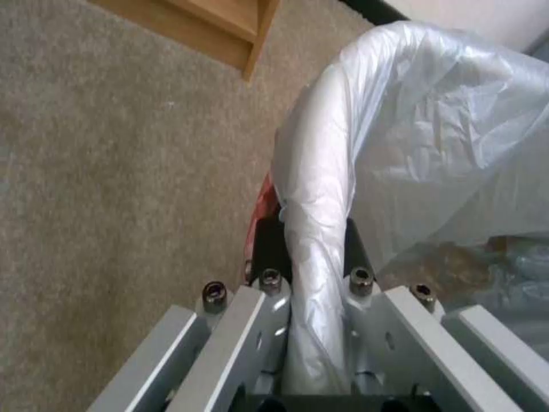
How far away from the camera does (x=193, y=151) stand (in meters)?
0.405

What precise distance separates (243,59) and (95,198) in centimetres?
27.8

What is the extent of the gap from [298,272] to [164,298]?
0.277 m

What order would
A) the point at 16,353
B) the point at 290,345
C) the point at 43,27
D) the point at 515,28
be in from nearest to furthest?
the point at 290,345 → the point at 16,353 → the point at 43,27 → the point at 515,28

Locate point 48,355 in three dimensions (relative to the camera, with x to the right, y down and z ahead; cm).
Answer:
(-22.4, 11.3, 27.4)

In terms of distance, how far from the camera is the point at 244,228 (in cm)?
40.5

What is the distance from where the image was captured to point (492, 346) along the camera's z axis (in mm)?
74

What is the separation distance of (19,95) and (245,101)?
0.963 ft

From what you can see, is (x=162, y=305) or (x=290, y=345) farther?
(x=162, y=305)

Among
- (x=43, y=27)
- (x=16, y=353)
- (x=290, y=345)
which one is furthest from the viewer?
(x=43, y=27)

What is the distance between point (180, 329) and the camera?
0.269 ft

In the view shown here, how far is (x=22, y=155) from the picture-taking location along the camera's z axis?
1.033 feet

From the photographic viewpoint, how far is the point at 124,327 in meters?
0.307

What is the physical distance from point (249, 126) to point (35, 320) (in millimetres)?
326

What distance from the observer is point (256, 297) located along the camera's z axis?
0.089 meters

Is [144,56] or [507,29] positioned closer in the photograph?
[144,56]

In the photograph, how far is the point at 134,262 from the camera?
13.02 inches

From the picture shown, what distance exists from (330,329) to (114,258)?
0.308 metres

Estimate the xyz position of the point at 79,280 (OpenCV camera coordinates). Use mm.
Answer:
(-214, 63, 304)

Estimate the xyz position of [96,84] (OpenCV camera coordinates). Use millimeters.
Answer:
(-240, -120, 375)

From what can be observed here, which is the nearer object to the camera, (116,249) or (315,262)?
(315,262)

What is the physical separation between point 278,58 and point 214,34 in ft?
0.482

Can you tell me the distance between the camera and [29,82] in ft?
1.115
